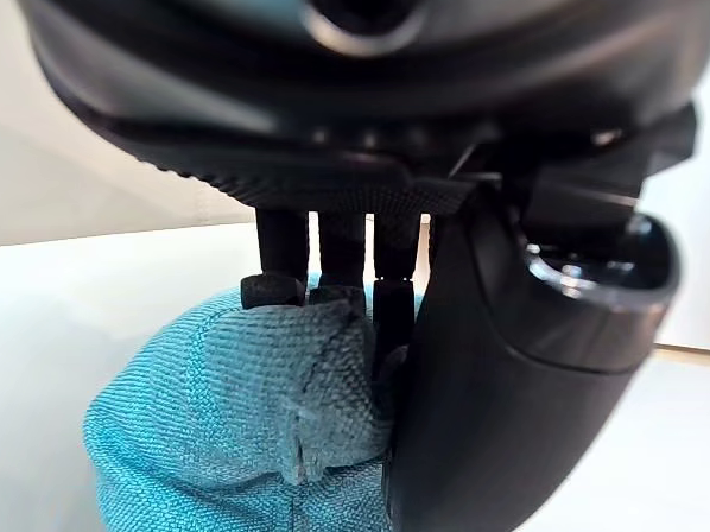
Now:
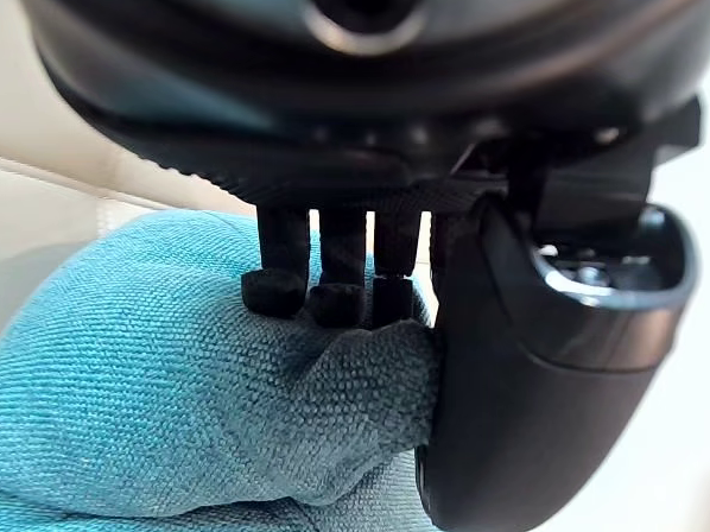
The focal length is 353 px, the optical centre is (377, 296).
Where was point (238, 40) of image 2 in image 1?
on the gripper
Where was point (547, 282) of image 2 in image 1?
moved
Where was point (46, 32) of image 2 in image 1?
on the gripper
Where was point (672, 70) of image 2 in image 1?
on the gripper
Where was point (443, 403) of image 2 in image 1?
on the gripper
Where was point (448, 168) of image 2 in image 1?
on the gripper
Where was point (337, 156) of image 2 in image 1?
on the gripper
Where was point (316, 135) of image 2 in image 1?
on the gripper
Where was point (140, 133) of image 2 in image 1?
on the gripper
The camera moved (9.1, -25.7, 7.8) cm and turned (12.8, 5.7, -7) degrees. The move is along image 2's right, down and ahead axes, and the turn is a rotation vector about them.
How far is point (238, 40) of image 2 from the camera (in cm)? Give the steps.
Same point in image 1: it moves with the camera, so can't triangulate
Depth: about 4.0 cm
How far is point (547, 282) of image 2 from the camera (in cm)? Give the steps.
Same point in image 1: it moved, so can't triangulate
Depth: about 4.5 cm
